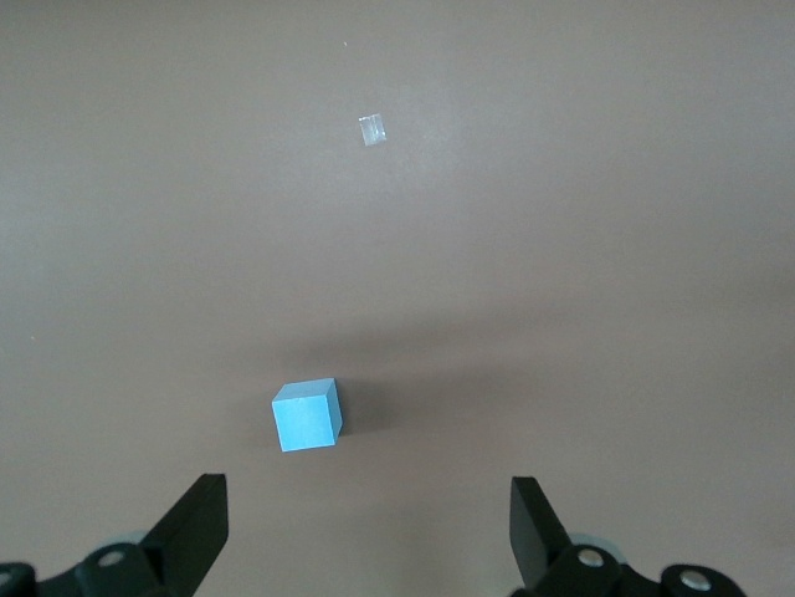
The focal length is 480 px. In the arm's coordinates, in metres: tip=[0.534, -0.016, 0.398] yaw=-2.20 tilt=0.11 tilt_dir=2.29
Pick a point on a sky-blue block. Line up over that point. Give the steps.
Sky-blue block: at (307, 416)
Where the gripper would land: (400, 289)
Error right in the picture ≈ -0.103 m
Error up in the picture ≈ -0.128 m
Picture right, in the arm's axes = (cos(yaw), sin(yaw)) = (cos(-2.20), sin(-2.20)) = (-0.589, -0.808)
Picture up, in the arm's axes = (-sin(yaw), cos(yaw)) = (0.808, -0.589)
Move = error right × picture right + error up × picture up = -0.103 × (-0.589, -0.808) + (-0.128) × (0.808, -0.589) = (-0.043, 0.159) m
New position = tip + move = (0.534, -0.016) + (-0.043, 0.159) = (0.491, 0.143) m
Distance to move = √((-0.043)² + 0.159²) = 0.165 m
Lined up before the move (within 0.02 m)? 0.165 ≥ 0.02, so no
